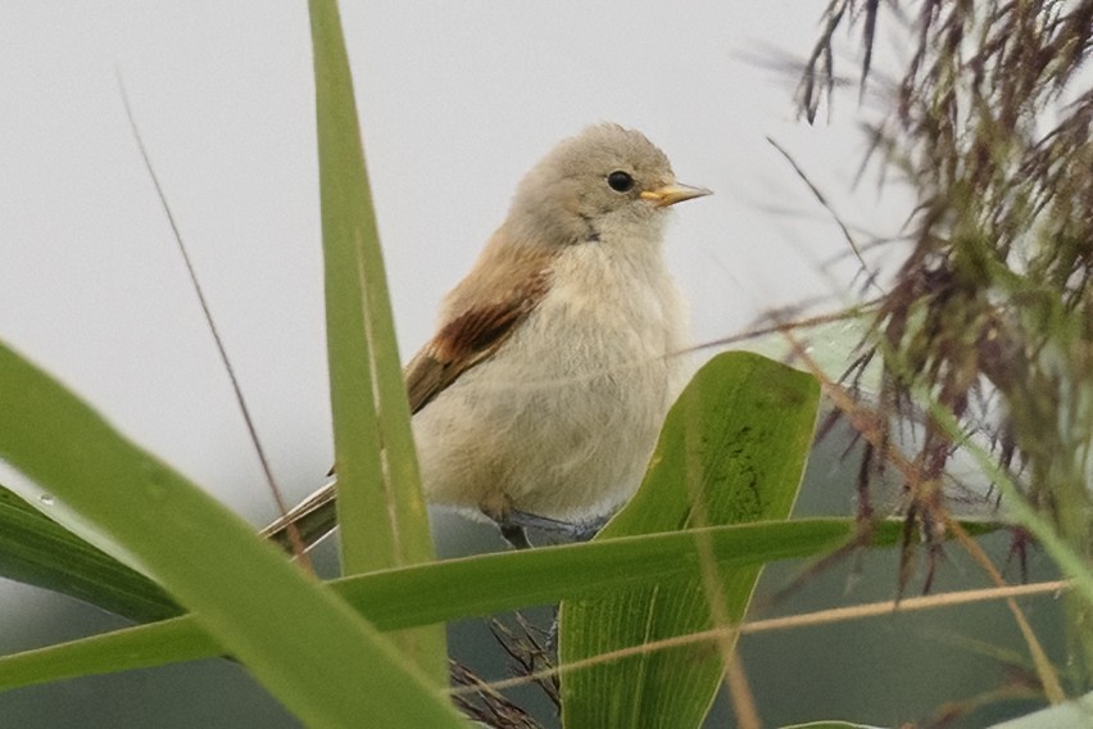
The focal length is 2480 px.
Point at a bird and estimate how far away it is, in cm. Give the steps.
Location: (552, 351)
Edge pixels: (467, 512), (656, 146)
Size in pixels = √((656 - 467)² + (512 - 146)²) = 412 px
Real size ≈ 6.8 cm
Distance = focal length × real size / size in pixels = 2480 × 6.8 / 412 = 40.9 cm
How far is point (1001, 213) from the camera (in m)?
0.25
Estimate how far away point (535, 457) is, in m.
0.40
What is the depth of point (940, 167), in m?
0.25
